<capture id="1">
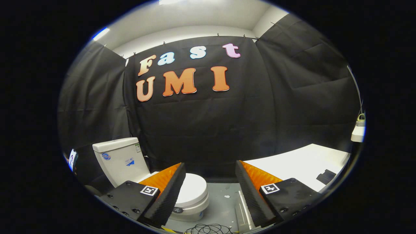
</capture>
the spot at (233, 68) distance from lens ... 1.003m
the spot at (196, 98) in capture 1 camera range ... 1.061m
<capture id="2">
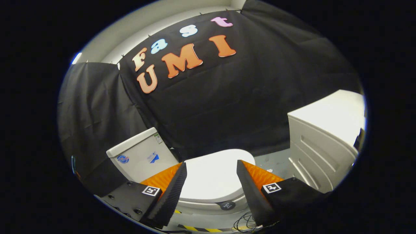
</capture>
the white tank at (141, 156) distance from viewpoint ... 0.403m
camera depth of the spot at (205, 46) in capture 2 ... 0.790m
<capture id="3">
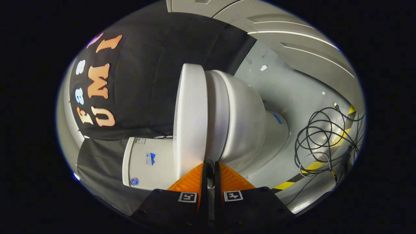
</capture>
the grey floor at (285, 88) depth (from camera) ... 0.343m
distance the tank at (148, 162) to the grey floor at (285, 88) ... 0.730m
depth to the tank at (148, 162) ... 0.412m
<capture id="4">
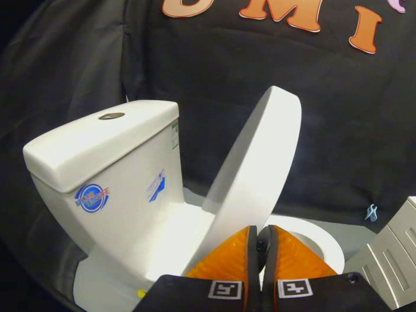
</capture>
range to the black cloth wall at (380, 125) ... 0.722m
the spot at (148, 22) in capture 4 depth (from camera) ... 0.828m
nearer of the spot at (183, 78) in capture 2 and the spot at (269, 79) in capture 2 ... The spot at (269, 79) in capture 2
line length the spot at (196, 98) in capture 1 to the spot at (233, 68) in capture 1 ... 0.548m
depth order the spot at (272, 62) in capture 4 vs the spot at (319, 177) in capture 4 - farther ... The spot at (319, 177) in capture 4
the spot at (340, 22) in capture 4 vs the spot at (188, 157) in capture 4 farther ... The spot at (188, 157) in capture 4
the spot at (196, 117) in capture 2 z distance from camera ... 1.068m
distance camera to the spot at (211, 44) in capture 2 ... 0.770m
